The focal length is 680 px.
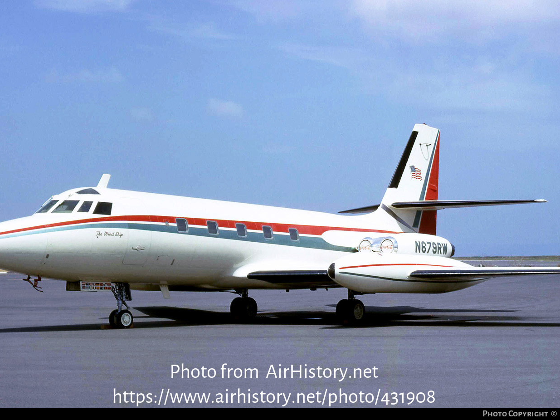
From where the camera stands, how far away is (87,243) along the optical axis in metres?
14.1

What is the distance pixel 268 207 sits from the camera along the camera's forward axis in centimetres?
1848

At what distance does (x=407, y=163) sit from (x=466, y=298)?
831 cm

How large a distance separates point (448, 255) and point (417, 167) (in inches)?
128

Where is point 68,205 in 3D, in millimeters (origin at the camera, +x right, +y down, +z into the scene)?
(-4455, -100, 14343)

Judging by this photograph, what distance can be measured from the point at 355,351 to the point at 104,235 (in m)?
6.19

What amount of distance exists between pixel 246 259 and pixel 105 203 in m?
4.07

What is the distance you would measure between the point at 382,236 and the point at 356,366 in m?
10.6

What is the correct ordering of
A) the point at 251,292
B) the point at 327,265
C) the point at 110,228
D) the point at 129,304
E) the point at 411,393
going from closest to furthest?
the point at 411,393 → the point at 110,228 → the point at 327,265 → the point at 129,304 → the point at 251,292

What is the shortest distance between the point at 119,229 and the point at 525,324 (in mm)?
9417

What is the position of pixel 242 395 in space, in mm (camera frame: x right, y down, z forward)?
(-400, 1966, 7239)

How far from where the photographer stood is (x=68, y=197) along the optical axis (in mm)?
14491

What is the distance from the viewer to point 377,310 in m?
22.3

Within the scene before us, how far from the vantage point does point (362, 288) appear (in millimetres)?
15823

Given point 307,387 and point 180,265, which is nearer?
point 307,387

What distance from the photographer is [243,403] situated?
686 centimetres

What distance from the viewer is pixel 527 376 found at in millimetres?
8379

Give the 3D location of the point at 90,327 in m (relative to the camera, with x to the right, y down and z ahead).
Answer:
(-4.25, 2.65, 15.31)

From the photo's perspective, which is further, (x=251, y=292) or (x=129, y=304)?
(x=251, y=292)

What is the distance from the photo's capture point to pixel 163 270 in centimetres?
1555

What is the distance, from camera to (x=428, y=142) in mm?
22608

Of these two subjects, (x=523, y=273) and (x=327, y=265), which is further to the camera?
(x=327, y=265)

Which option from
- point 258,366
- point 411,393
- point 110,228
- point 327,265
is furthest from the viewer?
point 327,265
